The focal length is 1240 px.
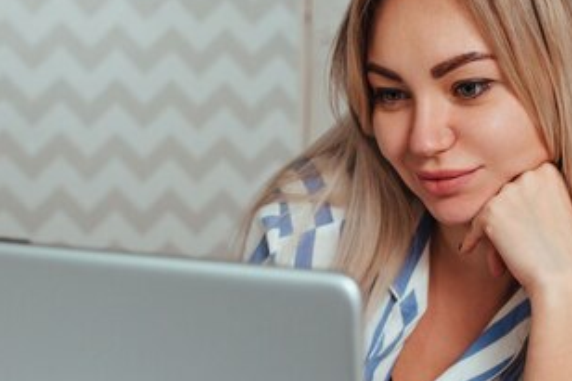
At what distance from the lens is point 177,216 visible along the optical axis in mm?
3219

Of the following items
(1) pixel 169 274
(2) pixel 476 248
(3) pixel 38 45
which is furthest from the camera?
(3) pixel 38 45

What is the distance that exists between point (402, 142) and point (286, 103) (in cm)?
205

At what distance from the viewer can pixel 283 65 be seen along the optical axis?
3214 millimetres

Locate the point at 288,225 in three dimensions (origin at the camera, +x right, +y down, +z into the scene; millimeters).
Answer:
(3, 39, 1390)

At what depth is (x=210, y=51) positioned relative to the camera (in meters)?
3.20

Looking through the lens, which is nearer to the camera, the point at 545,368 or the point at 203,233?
the point at 545,368

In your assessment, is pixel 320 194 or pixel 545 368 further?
pixel 320 194

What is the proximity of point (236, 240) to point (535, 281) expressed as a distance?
553 mm

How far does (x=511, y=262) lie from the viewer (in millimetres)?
1102

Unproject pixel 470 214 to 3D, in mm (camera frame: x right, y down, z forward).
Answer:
(178, 23, 1189)

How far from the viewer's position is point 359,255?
1348 millimetres

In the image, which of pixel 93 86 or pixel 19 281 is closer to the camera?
pixel 19 281

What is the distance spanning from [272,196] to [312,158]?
3.1 inches

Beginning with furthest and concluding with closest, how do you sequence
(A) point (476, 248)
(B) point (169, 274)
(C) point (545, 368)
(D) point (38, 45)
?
1. (D) point (38, 45)
2. (A) point (476, 248)
3. (C) point (545, 368)
4. (B) point (169, 274)

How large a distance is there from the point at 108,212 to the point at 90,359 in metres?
2.62

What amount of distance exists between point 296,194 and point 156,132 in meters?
1.82

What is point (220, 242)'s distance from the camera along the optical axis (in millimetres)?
3224

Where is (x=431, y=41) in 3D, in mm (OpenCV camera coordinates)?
(134, -137, 1144)

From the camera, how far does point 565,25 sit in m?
1.17

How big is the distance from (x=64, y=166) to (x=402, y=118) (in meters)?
2.09

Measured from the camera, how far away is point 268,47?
3208mm

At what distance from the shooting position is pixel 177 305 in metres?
0.58
